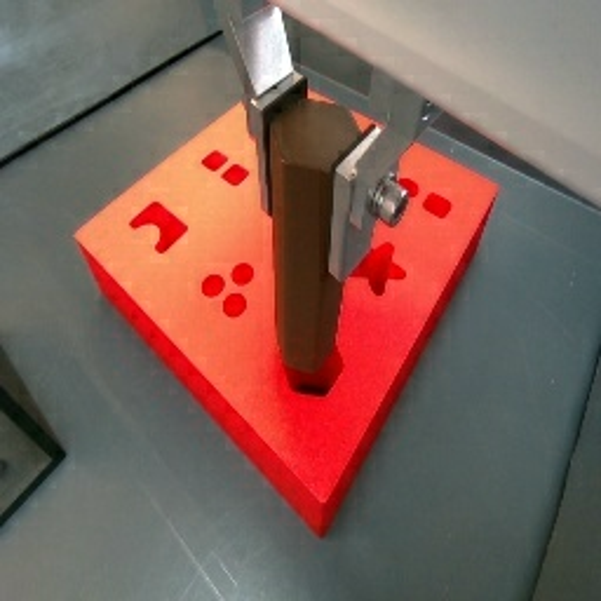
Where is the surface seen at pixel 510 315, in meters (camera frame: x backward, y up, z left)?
(-0.283, -0.009, -0.169)

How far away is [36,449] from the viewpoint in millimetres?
233

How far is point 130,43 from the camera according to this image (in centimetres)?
47.3

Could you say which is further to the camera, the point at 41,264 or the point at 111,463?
the point at 41,264

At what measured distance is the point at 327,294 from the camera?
160 millimetres

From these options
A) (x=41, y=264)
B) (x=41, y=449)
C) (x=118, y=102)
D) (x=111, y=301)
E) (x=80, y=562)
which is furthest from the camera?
(x=118, y=102)

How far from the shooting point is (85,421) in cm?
24.9

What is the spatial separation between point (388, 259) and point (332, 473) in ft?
0.410

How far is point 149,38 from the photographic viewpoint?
485 mm

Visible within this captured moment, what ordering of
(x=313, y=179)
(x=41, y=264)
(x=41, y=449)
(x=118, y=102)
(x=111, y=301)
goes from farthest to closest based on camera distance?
(x=118, y=102), (x=41, y=264), (x=111, y=301), (x=41, y=449), (x=313, y=179)

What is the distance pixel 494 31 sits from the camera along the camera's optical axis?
61mm

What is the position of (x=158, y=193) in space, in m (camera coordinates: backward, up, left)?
(-0.287, 0.063, 0.106)

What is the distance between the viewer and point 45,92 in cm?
42.1

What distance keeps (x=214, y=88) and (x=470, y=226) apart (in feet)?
1.146

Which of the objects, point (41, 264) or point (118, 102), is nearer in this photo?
point (41, 264)

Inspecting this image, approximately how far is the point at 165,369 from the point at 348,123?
7.75 inches

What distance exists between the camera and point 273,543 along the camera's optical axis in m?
0.209

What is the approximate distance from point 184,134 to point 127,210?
16.4cm

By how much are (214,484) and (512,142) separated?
8.38 inches

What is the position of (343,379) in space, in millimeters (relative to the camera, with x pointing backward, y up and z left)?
(-204, -33, -28)

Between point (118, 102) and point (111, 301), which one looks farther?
point (118, 102)

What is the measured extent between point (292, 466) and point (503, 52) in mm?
157

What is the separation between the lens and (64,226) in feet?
1.138
